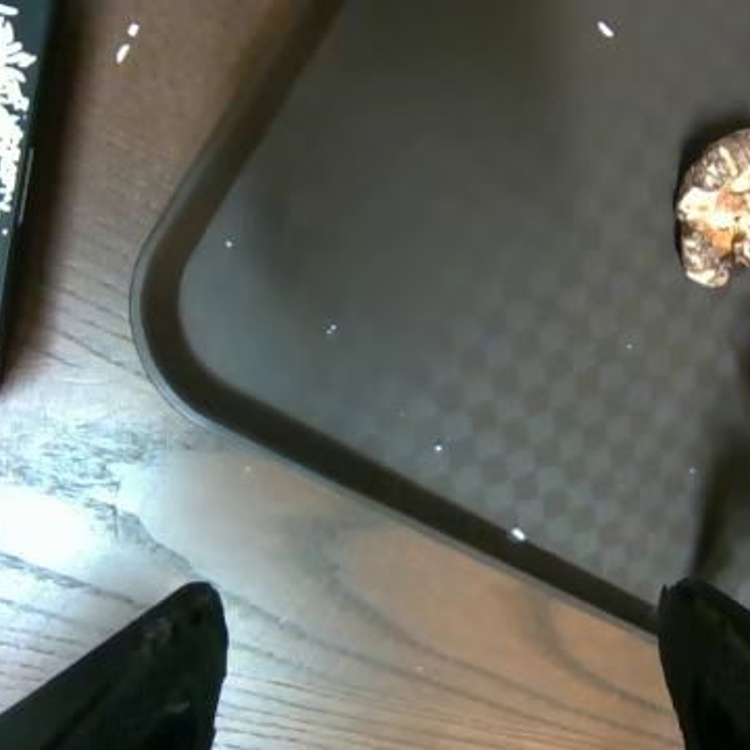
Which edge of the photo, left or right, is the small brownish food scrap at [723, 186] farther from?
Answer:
left
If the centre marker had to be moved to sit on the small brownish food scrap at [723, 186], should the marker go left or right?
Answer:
right
